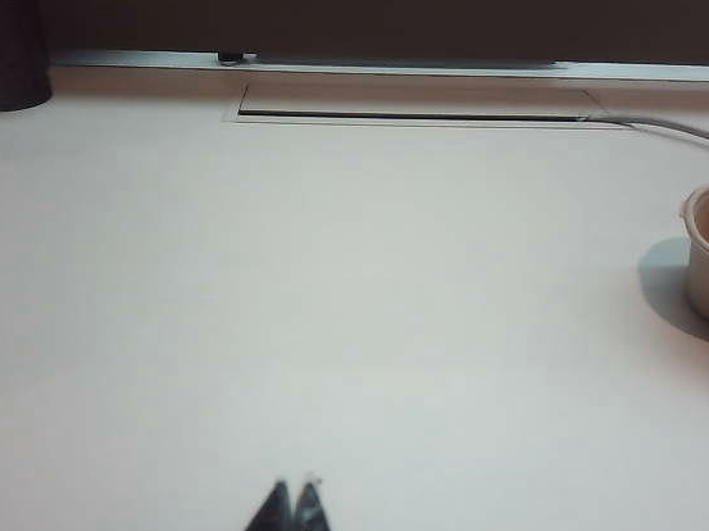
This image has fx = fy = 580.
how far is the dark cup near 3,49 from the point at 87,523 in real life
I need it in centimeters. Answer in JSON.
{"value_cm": 48.8}
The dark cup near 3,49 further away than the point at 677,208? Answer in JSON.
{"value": true}
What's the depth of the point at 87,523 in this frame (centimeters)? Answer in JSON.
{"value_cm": 22.1}
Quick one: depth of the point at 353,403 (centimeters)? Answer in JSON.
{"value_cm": 27.4}
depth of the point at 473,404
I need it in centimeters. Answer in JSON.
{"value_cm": 27.7}
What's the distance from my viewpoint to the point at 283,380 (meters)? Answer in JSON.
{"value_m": 0.286}
